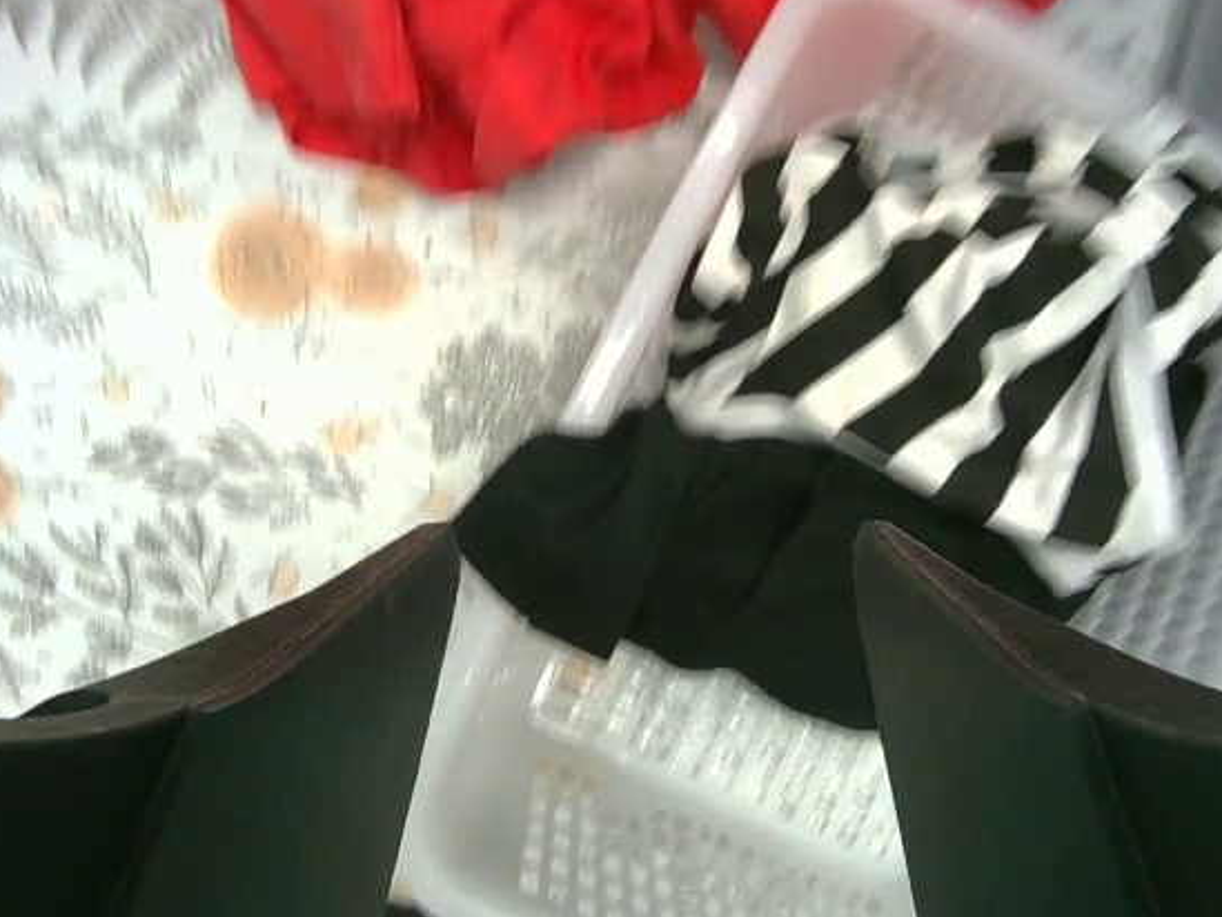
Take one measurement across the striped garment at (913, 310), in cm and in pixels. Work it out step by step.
Real size ≈ 15.9 cm
Edge pixels: (697, 257), (1163, 373)
Size in pixels = √((1163 − 697)² + (373 − 257)²) = 480 px
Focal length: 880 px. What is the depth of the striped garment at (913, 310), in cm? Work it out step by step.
Distance from the camera = focal length × real size ÷ size in pixels = 880 × 15.9 ÷ 480 = 29.1 cm
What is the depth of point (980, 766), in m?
0.09
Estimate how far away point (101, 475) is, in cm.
33.9
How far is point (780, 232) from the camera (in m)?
0.29
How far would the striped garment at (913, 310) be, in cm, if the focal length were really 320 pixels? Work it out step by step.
Distance from the camera = focal length × real size ÷ size in pixels = 320 × 15.9 ÷ 480 = 10.6 cm
